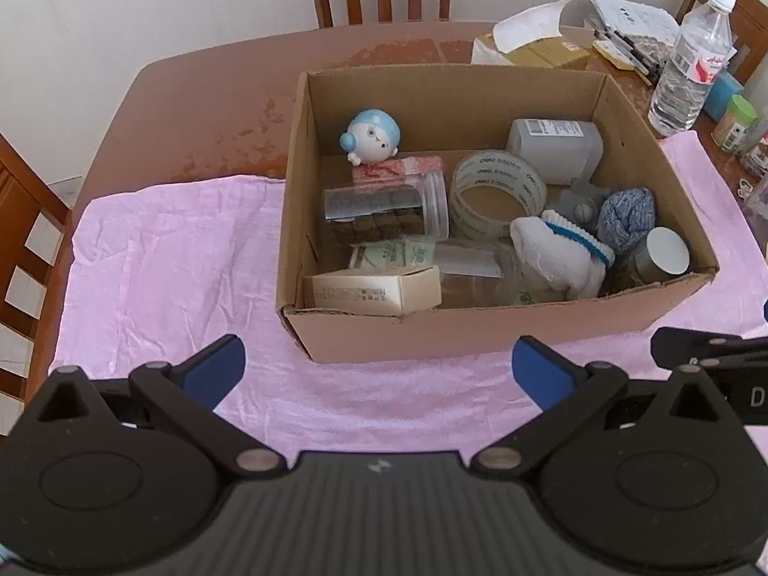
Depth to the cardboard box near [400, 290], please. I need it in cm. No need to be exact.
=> 21 cm.
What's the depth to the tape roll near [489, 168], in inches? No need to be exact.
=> 14 in.
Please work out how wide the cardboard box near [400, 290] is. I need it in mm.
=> 25 mm.
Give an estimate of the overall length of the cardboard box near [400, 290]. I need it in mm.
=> 79 mm.
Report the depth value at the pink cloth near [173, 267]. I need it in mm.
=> 345 mm.
